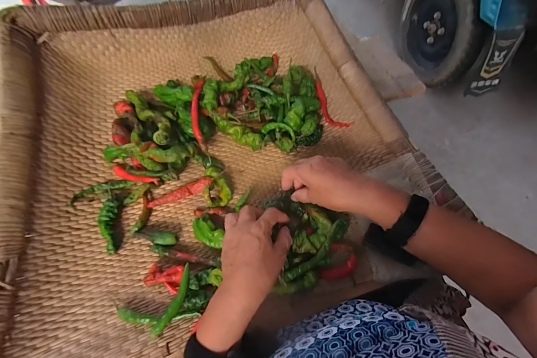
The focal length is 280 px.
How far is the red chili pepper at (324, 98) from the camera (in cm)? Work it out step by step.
Opposite edges: (314, 68), (352, 125)
Physical size ≈ 13.5 cm
Size in pixels = √((352 − 314)² + (125 − 68)²) = 69 px
Depth = focal length × physical size / size in pixels = 280 × 13.5 / 69 = 54.8 cm
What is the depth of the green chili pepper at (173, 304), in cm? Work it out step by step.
Opposite edges: (189, 267), (153, 334)
Physical size ≈ 9.4 cm
Size in pixels = √((189 − 153)² + (334 − 267)²) = 76 px
Depth = focal length × physical size / size in pixels = 280 × 9.4 / 76 = 34.6 cm
